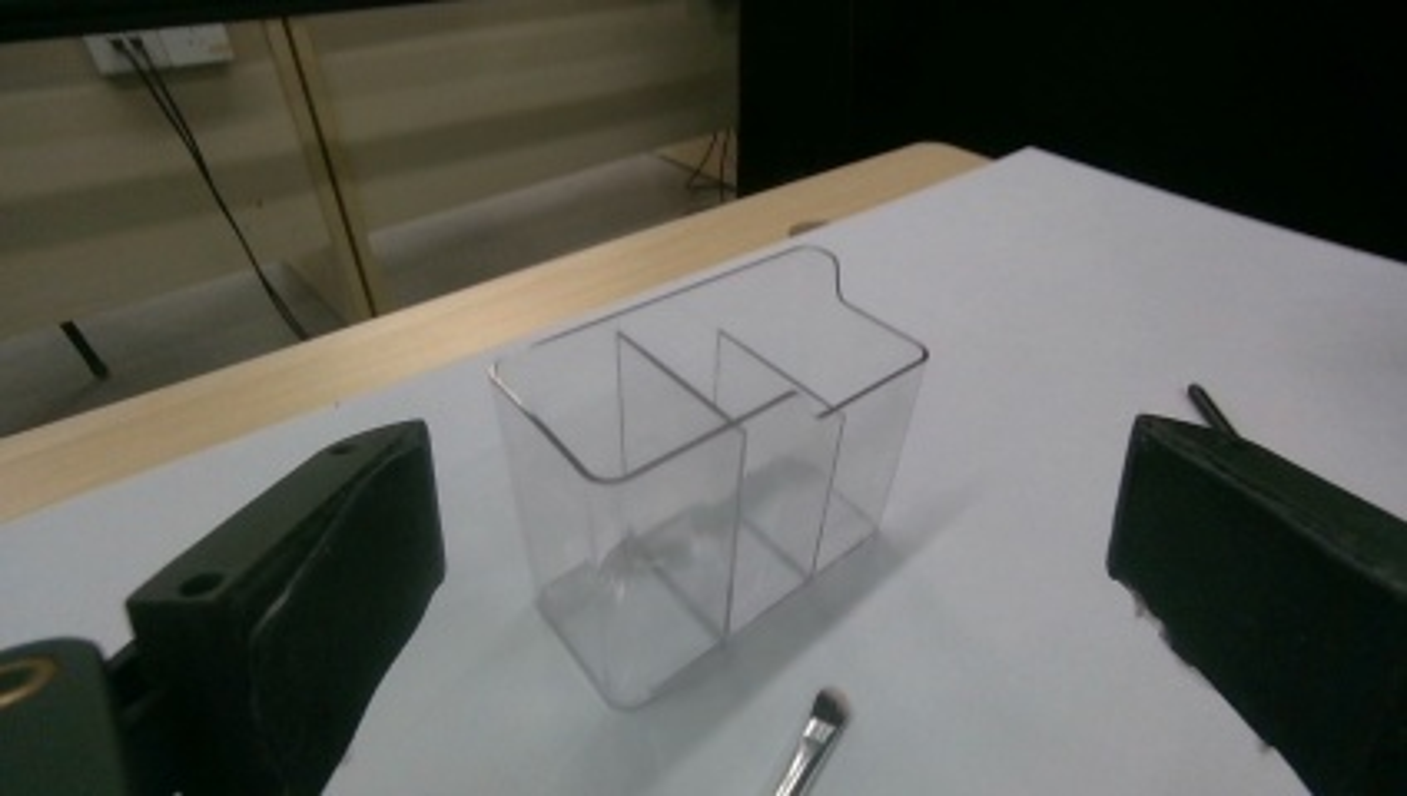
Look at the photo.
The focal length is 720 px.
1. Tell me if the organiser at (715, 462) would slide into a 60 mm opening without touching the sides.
no
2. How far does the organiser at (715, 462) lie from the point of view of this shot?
Roughly 182 mm.
